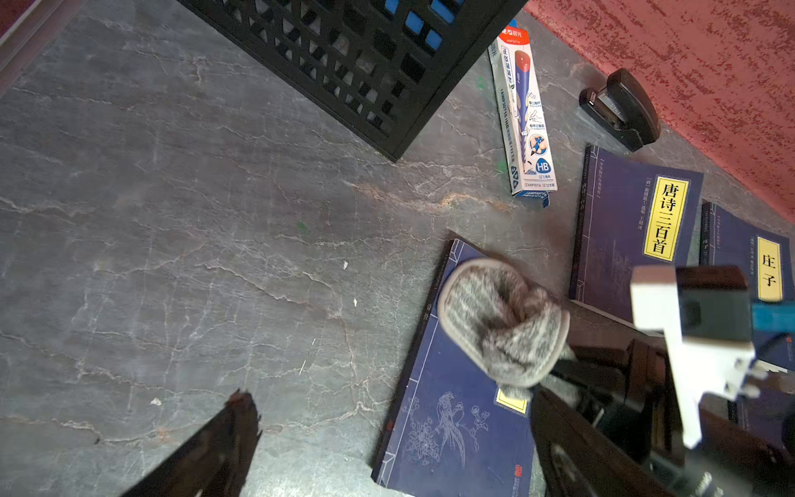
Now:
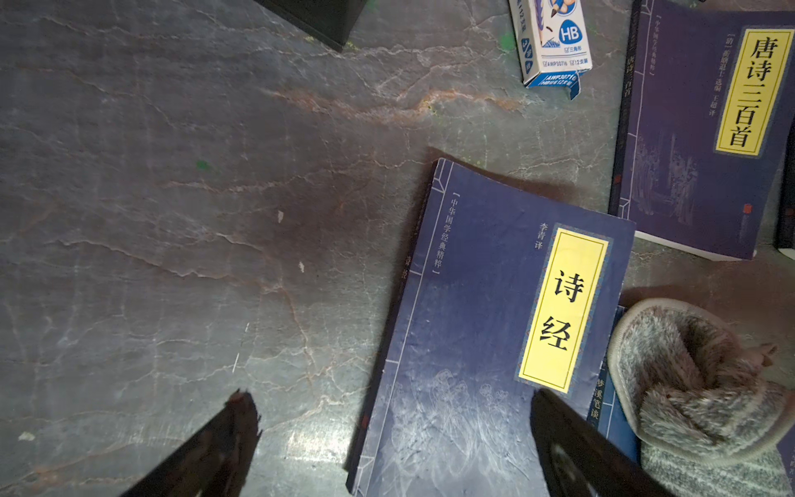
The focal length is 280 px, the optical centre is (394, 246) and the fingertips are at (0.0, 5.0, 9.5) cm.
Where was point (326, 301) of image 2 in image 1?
[369, 330]
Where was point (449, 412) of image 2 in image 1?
[449, 426]
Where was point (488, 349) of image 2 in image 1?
[478, 379]
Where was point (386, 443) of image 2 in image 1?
[405, 445]
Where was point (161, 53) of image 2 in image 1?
[287, 153]
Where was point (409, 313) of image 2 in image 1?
[428, 345]
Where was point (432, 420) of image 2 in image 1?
[438, 431]
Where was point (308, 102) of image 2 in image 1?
[371, 192]
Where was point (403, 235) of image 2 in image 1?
[425, 288]
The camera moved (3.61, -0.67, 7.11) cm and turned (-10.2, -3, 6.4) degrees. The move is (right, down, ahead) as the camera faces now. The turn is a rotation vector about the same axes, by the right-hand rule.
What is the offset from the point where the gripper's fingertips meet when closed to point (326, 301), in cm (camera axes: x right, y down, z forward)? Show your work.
In image 1: (369, 330)
Lens distortion: small
Without the rotation = (369, 330) rotated by (10.2, 3, -6.4) degrees = (391, 279)
Disparity in x = 391 - 326 = 65 px
Pixels from centre = 391 - 394 = -3 px
Depth = (focal length * move right - pixels from centre * move ahead) / disparity = (280 * 3.61 - (-3) * 7.11) / 65 = (1010.8 - (-21.33)) / 65 = 1032.13 / 65 = 15.9 cm
Right of the camera ~ -3.8 cm
Down from the camera ~ 2.9 cm
From the fingertips = (right, down, depth) - fingertips = (-3.8, 2.9, 15.9) - (0.0, 5.0, 9.5) = (-3.8, -2.1, 6.4) cm
If I closed now, would that point be between the fingertips? no
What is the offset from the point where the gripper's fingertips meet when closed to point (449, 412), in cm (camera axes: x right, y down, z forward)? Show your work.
In image 1: (449, 426)
Lens distortion: small
Without the rotation = (449, 426) rotated by (10.2, 3, -6.4) degrees = (475, 357)
Disparity in y = 357 - 412 = -55 px
Pixels from centre = 357 - 246 = 111 px
Depth = (focal length * move down - pixels from centre * move ahead) / disparity = (280 * (-0.67) - 111 * 7.11) / (-55) = (-187.6 - 789.21) / (-55) = -976.81 / (-55) = 17.8 cm
Right of the camera ~ 3.5 cm
Down from the camera ~ 9.9 cm
From the fingertips = (right, down, depth) - fingertips = (3.5, 9.9, 17.8) - (0.0, 5.0, 9.5) = (3.5, 4.9, 8.3) cm
If I closed now, would that point be between the fingertips? no
